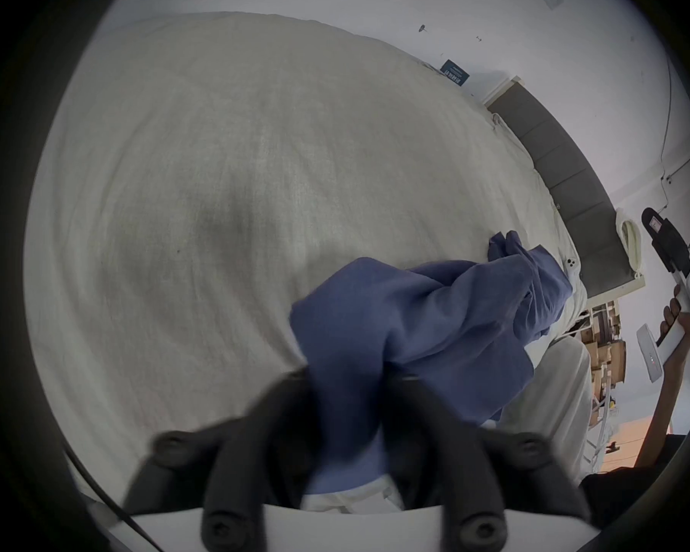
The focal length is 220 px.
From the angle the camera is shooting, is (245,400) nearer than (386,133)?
Yes

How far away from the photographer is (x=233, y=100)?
140 millimetres

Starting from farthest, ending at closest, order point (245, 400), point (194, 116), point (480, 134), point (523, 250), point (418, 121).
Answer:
1. point (480, 134)
2. point (418, 121)
3. point (523, 250)
4. point (194, 116)
5. point (245, 400)

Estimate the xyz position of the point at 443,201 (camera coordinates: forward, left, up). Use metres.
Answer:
(0.220, -0.111, 0.084)

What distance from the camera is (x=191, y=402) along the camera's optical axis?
0.080 metres

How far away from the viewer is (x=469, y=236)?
0.224 m

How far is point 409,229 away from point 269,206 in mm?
116

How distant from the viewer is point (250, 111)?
0.145 meters

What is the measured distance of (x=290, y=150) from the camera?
0.491 ft

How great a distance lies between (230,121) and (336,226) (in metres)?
0.131

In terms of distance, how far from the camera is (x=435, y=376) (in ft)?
0.399

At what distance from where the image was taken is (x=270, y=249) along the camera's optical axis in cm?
12.3

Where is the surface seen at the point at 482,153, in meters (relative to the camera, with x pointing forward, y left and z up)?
(0.366, -0.304, 0.274)

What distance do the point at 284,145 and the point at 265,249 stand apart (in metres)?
0.093

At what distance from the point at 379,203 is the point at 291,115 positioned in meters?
0.120

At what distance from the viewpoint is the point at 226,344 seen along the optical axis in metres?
0.099

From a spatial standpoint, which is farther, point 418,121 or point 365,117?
point 418,121

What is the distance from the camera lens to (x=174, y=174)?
0.346ft

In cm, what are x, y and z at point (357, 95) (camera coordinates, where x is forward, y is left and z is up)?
(22.3, -1.5, 24.2)

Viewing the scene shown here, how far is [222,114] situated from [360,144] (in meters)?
0.134

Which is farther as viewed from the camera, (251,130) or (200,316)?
(251,130)

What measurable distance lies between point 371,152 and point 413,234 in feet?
0.303

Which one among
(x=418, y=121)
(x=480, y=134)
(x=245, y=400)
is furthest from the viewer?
(x=480, y=134)
